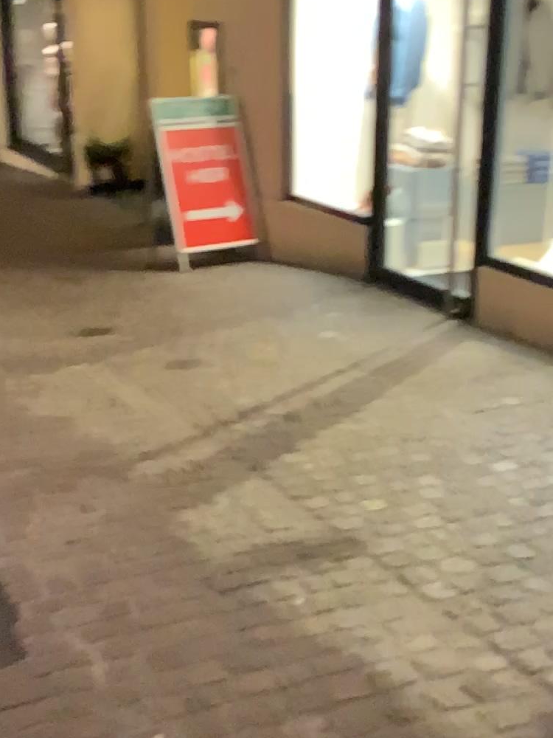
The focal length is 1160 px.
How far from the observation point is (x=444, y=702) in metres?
2.56

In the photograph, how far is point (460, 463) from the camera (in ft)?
13.3

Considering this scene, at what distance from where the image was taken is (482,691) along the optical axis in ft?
8.52

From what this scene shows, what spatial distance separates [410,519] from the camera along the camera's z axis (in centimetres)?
358

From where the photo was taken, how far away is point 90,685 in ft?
8.70

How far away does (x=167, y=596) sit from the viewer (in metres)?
3.09

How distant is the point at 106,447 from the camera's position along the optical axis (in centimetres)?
430

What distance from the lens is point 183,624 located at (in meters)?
2.93

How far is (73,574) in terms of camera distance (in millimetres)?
3235
